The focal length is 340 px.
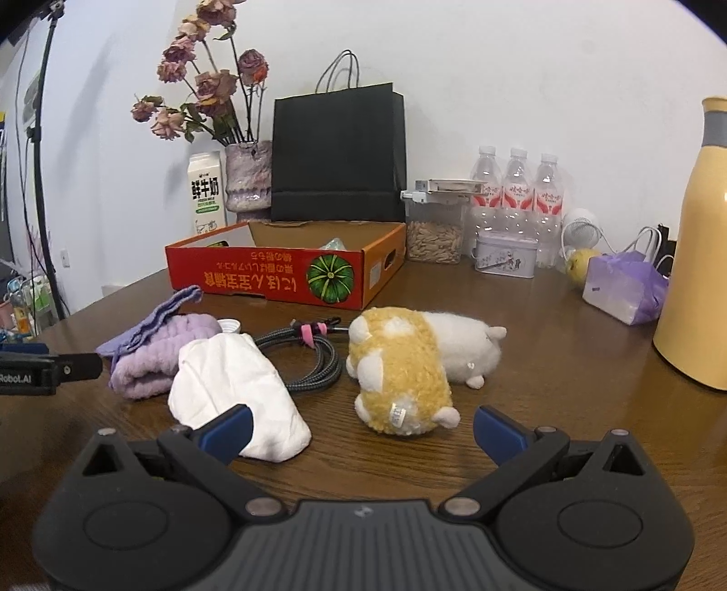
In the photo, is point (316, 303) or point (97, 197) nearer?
point (316, 303)

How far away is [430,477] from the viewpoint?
173 mm

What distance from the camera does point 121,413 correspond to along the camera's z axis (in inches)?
8.24

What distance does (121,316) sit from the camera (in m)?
0.39

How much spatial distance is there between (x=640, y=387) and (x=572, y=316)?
0.526 feet

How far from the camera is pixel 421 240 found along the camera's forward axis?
569 mm

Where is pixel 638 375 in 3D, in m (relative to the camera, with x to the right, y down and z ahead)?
(0.266, 0.046, 0.247)

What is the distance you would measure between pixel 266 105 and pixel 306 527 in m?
0.83

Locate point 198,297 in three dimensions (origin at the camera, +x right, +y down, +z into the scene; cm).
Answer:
(-14.9, -2.8, 27.7)

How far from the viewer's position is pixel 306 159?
0.57 m

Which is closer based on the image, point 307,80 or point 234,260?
point 234,260

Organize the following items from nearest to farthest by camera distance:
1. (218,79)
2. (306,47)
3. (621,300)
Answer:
(621,300) → (218,79) → (306,47)

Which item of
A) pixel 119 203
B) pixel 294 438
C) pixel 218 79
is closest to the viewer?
pixel 294 438

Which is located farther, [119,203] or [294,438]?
[119,203]

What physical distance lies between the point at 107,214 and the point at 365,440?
1276mm

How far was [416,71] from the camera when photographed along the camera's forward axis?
52.6cm

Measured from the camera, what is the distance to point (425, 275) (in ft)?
1.67

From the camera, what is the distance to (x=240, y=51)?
22.91 inches

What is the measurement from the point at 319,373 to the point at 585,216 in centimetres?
55.3

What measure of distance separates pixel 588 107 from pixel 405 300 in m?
0.56

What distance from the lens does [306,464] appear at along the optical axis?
0.18m

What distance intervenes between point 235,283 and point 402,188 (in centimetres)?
34.5

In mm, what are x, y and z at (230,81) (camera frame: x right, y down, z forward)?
(-247, -450, 459)
